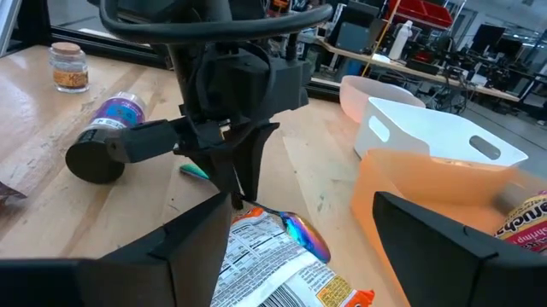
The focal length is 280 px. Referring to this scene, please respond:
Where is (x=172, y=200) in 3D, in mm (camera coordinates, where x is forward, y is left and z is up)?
(250, 93, -41)

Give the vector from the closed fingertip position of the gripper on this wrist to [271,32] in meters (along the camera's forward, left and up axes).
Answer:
(0.019, 0.012, 0.076)

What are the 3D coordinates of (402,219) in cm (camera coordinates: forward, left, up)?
(8.5, -4.0, -2.0)

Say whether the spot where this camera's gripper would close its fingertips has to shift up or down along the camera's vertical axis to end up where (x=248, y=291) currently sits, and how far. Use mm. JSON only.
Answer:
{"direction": "down", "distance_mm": 58}

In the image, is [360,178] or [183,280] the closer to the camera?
[183,280]

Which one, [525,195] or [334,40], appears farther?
[334,40]

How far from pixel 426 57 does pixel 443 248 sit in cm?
304.6

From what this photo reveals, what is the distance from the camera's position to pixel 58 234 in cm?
19.4

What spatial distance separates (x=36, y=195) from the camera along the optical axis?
0.218 m

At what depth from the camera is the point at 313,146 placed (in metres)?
0.419

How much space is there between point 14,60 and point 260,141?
0.431m

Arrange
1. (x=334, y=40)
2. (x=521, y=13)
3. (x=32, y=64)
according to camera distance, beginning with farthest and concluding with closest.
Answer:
(x=521, y=13) → (x=334, y=40) → (x=32, y=64)

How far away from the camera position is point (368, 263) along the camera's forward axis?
0.244 m

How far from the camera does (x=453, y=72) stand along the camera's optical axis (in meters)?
2.417

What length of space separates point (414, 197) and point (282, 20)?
304 millimetres

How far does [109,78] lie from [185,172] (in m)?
0.274

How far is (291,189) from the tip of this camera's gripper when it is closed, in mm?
202

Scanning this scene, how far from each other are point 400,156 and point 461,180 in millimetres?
110

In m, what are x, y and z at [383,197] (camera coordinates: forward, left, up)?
(0.099, -0.039, -0.015)

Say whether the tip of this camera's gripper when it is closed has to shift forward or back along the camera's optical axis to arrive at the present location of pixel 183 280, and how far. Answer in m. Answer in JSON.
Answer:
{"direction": "back", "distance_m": 0.044}

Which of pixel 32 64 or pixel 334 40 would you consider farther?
pixel 334 40

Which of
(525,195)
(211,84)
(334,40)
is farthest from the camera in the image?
(334,40)

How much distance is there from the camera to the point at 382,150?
0.291 m

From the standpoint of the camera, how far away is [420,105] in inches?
21.58

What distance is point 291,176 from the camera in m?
0.331

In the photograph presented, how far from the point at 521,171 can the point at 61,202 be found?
20.11 inches

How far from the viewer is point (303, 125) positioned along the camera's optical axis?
1.566 ft
